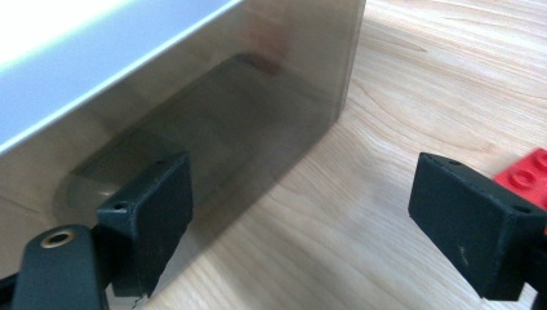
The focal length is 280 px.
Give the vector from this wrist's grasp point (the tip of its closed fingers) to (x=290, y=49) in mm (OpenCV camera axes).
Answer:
(-2, -49, 0)

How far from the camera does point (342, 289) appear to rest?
13.3 cm

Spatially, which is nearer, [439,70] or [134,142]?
[134,142]

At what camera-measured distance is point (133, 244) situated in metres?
0.060

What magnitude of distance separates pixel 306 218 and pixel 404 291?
0.188 ft

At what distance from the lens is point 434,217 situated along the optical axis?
8.0cm

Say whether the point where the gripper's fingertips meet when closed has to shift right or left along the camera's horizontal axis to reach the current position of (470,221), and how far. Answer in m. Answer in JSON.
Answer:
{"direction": "right", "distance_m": 0.039}

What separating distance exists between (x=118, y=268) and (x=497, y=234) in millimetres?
83

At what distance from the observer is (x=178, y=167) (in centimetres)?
8.2

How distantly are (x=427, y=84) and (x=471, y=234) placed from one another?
158 millimetres

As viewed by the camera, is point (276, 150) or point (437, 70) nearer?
point (276, 150)

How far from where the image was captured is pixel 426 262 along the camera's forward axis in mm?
135

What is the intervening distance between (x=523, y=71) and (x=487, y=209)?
0.187 m

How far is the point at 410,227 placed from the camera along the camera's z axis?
0.475 feet

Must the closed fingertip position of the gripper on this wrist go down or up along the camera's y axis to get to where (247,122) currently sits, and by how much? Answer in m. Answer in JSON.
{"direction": "up", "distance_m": 0.020}

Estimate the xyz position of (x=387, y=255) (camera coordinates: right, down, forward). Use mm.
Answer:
(57, 50, 139)

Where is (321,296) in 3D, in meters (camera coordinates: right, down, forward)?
(0.023, 0.068, 0.133)

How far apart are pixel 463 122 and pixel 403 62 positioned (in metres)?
0.065

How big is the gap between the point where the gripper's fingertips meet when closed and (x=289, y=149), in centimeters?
5.5

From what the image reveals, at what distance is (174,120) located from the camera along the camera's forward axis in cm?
8.9

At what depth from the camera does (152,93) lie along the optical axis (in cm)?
7.9

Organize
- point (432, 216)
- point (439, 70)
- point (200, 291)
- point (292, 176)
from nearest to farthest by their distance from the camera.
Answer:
point (432, 216), point (200, 291), point (292, 176), point (439, 70)

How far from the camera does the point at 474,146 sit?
16.5cm

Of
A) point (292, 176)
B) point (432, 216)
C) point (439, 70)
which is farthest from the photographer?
point (439, 70)

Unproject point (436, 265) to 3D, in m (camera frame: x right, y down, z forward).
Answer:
(0.078, 0.053, 0.133)

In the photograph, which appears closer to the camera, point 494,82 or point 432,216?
point 432,216

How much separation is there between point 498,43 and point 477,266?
21.5 centimetres
